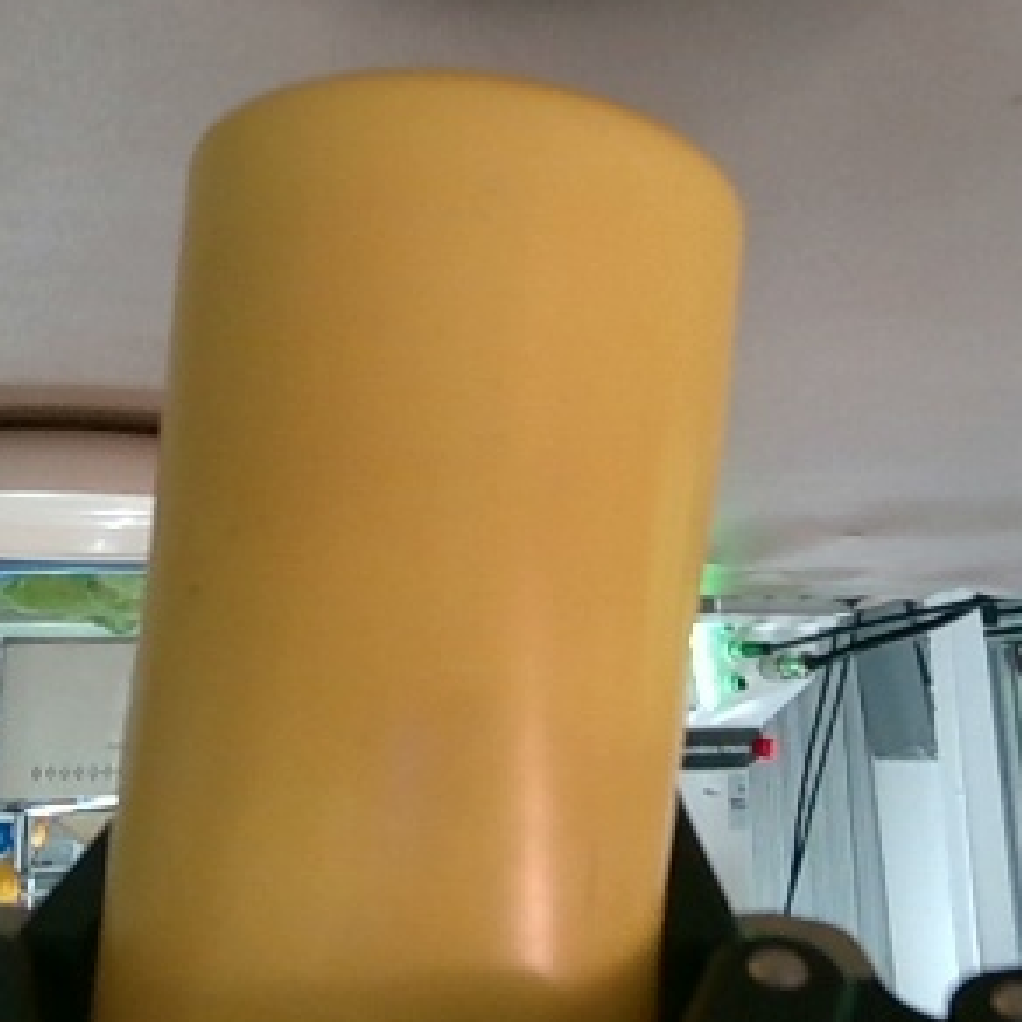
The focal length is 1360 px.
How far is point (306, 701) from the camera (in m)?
0.111
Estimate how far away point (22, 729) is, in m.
1.284
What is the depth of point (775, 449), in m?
0.514
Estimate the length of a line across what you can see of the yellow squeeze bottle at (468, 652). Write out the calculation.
Physical size ≈ 4.9 cm
Endpoints: (148, 615), (683, 678)
Size in the image = √((683 − 148)² + (678 − 615)²) = 539 px
